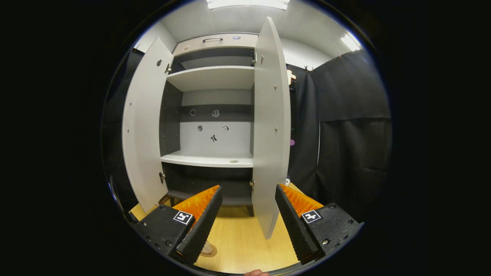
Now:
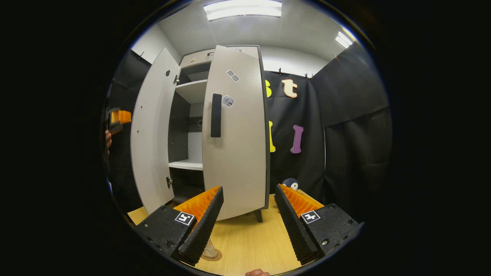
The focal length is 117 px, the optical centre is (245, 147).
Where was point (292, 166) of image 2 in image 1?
hidden
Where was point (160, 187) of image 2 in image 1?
[154, 183]
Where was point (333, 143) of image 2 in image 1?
[328, 139]
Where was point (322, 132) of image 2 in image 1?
[318, 127]
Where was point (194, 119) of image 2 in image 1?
[186, 108]
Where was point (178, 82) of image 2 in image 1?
[170, 71]
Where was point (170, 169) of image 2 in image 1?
[163, 164]
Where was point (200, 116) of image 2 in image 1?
[193, 105]
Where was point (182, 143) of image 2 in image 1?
[174, 135]
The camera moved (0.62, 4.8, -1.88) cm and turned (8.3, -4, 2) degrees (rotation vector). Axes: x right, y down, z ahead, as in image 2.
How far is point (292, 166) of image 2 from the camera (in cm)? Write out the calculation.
In image 1: hidden, so can't triangulate
Estimated depth ~ 95.8 cm
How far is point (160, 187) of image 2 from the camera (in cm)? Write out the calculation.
In image 1: (154, 183)
Lens distortion: too large to triangulate
Estimated depth ~ 40.5 cm
